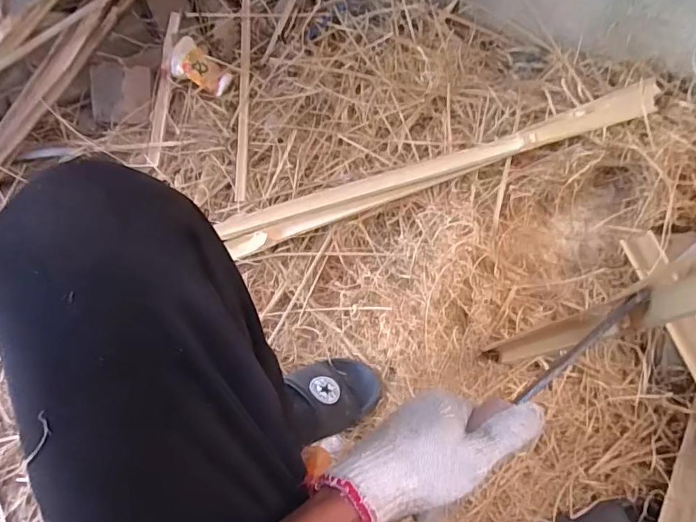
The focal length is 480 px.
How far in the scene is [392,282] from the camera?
73.0 cm

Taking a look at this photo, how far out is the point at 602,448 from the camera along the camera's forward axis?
2.079ft

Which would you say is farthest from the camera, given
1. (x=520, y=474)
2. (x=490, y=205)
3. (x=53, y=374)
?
(x=490, y=205)

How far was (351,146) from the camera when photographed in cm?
80.1

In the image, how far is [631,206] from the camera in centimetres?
74.3

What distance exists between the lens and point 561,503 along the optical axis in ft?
2.042

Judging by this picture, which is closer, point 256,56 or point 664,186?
point 664,186

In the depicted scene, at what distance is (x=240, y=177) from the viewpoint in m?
0.780

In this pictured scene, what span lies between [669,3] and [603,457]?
608 mm

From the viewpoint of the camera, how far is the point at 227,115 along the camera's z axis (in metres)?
0.838

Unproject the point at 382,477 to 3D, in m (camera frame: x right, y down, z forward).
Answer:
(0.021, 0.136, 0.291)

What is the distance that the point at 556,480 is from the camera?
62.8 cm

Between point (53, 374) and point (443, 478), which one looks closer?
point (53, 374)

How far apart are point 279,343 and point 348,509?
0.454 m

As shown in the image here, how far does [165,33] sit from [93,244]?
0.807 metres

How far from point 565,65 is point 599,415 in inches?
20.90

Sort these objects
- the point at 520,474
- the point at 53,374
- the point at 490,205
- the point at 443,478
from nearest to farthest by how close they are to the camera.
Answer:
1. the point at 53,374
2. the point at 443,478
3. the point at 520,474
4. the point at 490,205

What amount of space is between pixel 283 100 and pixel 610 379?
66.4 centimetres

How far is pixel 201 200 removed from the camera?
2.548ft

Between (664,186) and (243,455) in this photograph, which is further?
(664,186)

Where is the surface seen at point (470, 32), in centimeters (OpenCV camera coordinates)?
(19.7, -36.7, 80.5)

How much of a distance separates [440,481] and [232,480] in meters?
0.132

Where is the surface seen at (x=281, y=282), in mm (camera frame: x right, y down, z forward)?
(-104, 36, 742)
